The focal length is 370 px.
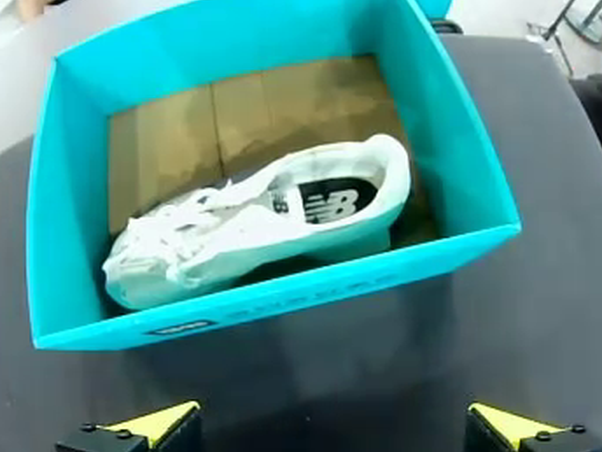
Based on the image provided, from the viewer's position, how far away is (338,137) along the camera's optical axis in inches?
15.94

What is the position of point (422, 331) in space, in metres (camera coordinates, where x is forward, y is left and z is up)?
(0.342, -0.121, -0.104)

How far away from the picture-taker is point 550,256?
35.9 cm

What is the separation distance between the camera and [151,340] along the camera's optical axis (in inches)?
13.04

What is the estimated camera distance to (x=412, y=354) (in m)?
0.34

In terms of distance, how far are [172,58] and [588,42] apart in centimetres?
236.7

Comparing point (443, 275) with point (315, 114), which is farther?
point (315, 114)

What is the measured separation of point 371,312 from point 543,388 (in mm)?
220

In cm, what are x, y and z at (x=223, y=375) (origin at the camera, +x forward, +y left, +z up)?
(33.7, 7.9, -14.5)

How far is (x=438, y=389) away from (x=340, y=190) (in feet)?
0.72

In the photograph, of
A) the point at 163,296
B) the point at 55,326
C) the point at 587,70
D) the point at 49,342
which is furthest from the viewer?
the point at 587,70

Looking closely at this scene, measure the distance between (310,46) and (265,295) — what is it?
323 mm

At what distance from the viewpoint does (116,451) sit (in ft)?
0.21

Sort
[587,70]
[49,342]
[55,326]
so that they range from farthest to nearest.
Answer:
[587,70], [55,326], [49,342]

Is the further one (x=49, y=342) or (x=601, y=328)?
(x=601, y=328)

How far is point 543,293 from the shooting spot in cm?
34.6

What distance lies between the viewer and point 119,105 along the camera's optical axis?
41.6 cm

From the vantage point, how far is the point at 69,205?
12.15 inches

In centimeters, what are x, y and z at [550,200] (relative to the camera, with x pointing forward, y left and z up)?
(38.2, -30.6, 4.2)

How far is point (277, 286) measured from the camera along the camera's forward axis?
22.6 centimetres

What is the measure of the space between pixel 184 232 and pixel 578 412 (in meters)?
0.47

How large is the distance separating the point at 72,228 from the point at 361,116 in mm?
331

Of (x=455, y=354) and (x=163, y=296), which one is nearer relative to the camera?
(x=163, y=296)
